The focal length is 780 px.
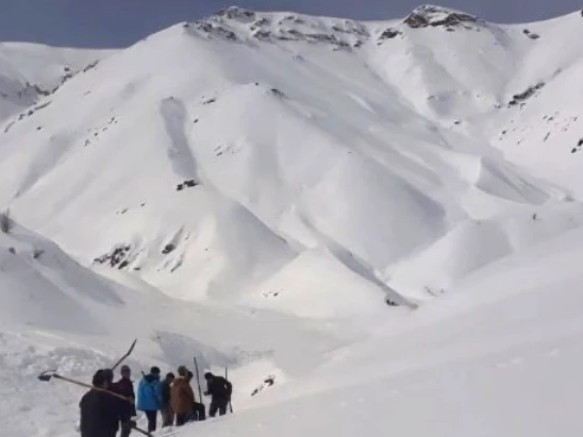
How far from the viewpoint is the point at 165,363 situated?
75.8 feet

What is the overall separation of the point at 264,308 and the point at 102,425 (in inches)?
1308

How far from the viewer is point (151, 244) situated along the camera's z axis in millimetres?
63848

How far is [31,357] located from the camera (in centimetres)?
1640

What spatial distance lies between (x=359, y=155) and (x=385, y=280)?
73.6 feet

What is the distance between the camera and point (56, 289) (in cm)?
2604

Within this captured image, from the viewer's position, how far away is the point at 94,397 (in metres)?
10.4

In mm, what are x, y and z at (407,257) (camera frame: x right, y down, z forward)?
(9328, 3321, 64993)

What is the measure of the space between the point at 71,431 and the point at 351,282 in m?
33.7

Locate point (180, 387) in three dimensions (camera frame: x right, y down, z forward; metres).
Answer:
(-1.86, 2.84, 12.82)

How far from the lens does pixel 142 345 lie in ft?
76.1

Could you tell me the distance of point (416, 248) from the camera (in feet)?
220

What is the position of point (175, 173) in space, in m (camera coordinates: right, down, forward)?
(-11.73, -4.41, 78.55)

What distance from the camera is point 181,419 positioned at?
1278cm

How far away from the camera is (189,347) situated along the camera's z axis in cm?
2596
